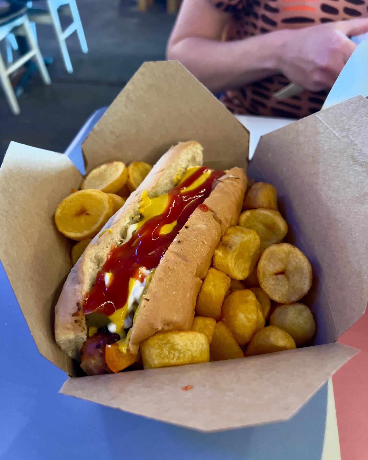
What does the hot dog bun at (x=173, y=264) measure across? 7.2 centimeters
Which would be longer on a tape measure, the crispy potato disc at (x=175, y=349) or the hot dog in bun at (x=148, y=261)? the hot dog in bun
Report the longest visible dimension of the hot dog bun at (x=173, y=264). 16.0 centimeters
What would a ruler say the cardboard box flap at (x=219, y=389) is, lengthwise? 14.6 centimeters
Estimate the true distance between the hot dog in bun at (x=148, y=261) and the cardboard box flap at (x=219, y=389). 9.4 centimeters
